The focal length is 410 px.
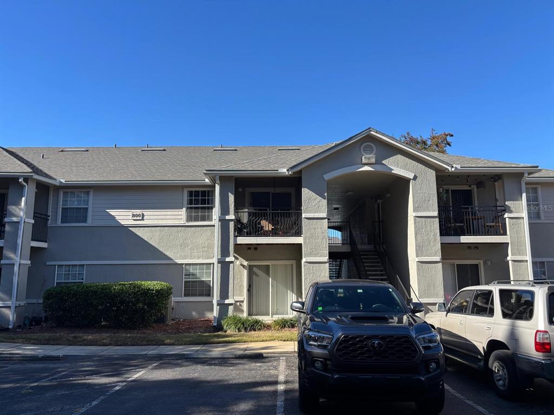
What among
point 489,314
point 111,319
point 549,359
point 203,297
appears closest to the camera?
point 549,359

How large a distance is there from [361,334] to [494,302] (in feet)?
10.1

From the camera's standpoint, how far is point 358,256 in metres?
16.0

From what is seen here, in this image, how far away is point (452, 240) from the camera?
14203 mm

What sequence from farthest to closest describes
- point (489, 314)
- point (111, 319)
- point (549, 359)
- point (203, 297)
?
point (203, 297) → point (111, 319) → point (489, 314) → point (549, 359)

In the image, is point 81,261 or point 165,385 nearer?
point 165,385

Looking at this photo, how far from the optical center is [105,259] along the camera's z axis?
1608 cm

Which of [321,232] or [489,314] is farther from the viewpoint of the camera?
[321,232]

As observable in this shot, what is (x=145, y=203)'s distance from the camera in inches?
649

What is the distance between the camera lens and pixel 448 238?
14.2 meters

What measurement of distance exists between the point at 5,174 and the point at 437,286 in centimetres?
1524

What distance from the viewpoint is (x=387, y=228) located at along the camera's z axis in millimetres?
16766

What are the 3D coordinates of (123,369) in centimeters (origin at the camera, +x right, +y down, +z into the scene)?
(-327, 346, 877)

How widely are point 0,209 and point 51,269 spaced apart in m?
3.14

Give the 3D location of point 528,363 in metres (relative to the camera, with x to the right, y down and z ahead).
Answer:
(3.57, 2.22, 5.83)

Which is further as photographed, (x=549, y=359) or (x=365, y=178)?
(x=365, y=178)

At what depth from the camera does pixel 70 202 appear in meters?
16.6

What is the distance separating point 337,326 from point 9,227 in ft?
45.3

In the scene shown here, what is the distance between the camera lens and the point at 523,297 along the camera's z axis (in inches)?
250

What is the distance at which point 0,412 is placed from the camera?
234 inches

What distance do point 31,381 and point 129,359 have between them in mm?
2375

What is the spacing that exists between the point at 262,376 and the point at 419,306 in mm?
3300

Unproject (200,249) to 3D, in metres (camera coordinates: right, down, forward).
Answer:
(-3.00, 1.64, 16.11)
